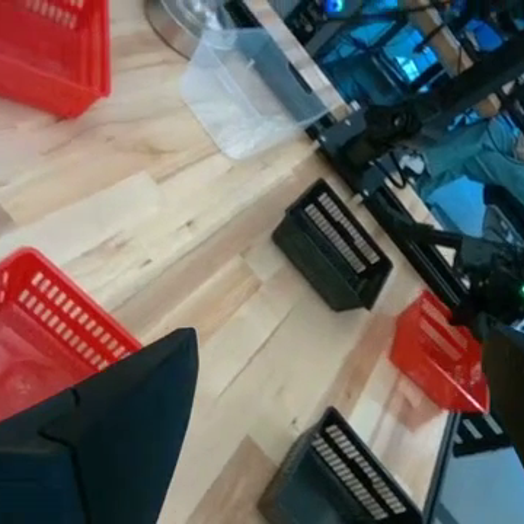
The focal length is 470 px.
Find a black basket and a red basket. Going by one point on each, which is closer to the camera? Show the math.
Black basket: pixel (342, 252), depth ≈ 65.1 cm
Red basket: pixel (16, 336), depth ≈ 34.1 cm
Depths: 34.1 < 65.1
Closer: red basket
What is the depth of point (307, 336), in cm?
55.0
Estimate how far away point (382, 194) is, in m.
0.800
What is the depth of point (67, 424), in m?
0.063
